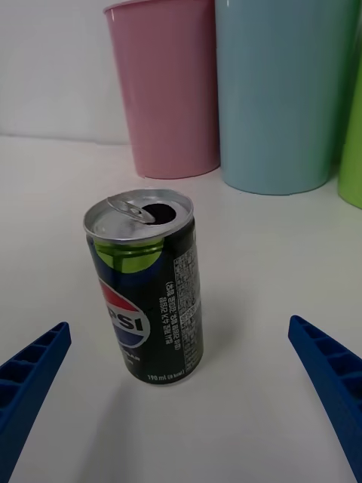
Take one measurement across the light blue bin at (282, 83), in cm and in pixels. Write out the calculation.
Actual span ≈ 13.9 cm
Edges: (219, 97), (341, 97)
Span in the image = 341 - 219 = 122 px
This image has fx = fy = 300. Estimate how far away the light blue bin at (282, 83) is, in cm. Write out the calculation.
Depth = focal length · actual span / span in the image = 300 · 13.9 / 122 = 34.2 cm
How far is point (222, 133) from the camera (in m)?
0.40
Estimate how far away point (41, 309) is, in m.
0.24
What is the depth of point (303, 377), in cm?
17.2
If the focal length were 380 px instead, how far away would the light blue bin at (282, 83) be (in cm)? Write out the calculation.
Depth = focal length · actual span / span in the image = 380 · 13.9 / 122 = 43.3 cm
